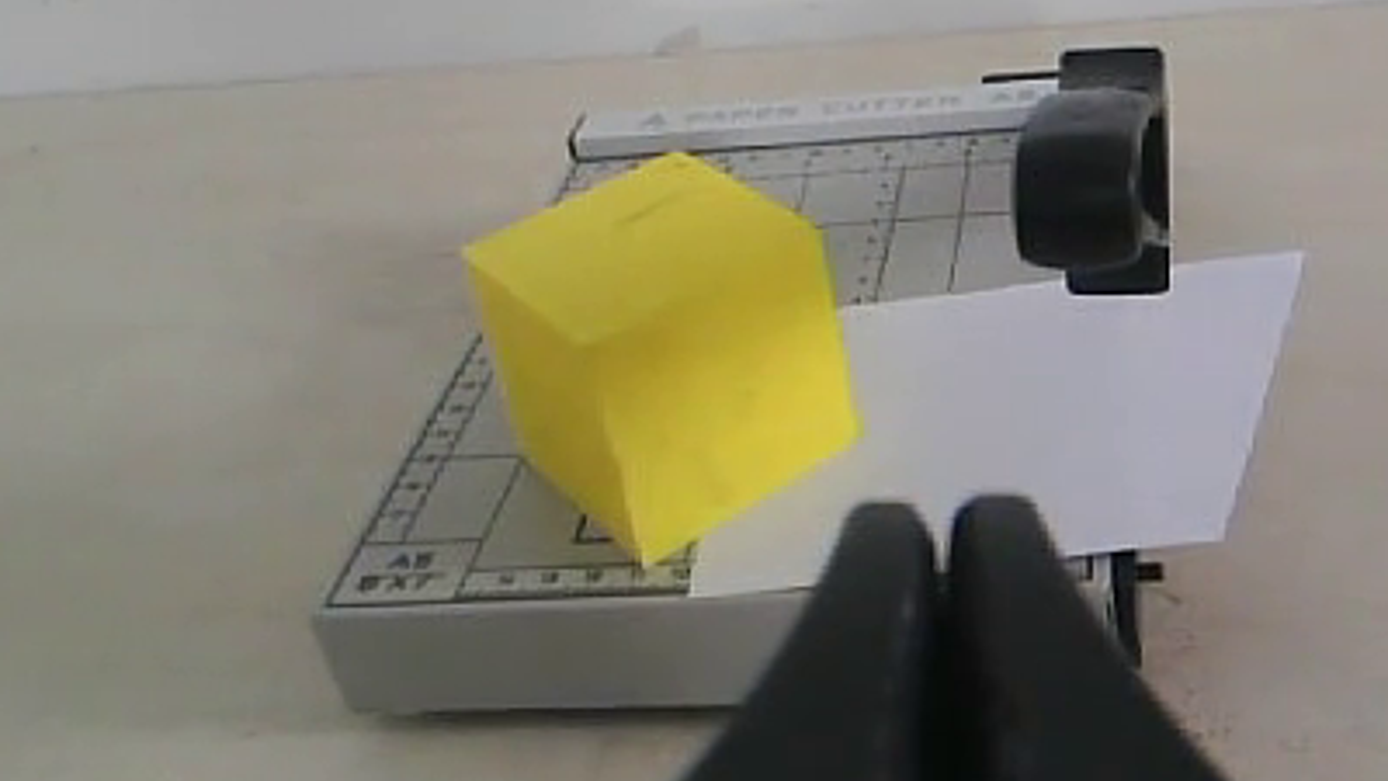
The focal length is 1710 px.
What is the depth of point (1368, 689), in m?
0.38
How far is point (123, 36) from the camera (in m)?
0.76
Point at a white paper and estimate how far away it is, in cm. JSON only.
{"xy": [1073, 393], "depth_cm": 41.6}
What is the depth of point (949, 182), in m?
0.52
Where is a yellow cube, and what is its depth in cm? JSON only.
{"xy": [664, 348], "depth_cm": 36.3}
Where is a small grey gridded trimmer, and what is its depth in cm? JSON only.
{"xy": [470, 515], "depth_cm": 40.8}
